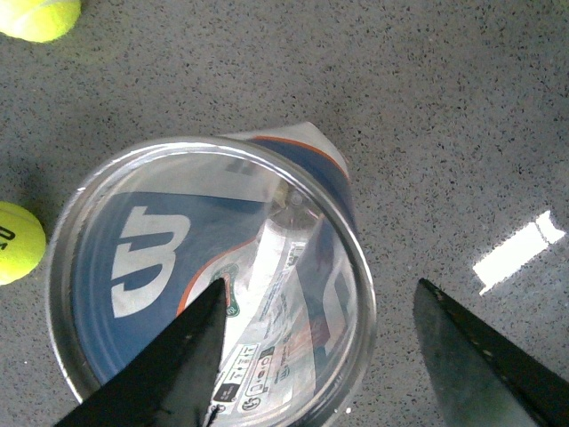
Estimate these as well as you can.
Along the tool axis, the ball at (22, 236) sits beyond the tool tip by 0.151m.
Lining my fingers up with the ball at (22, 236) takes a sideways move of 0.211m to the left.
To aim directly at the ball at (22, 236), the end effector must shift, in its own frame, down.
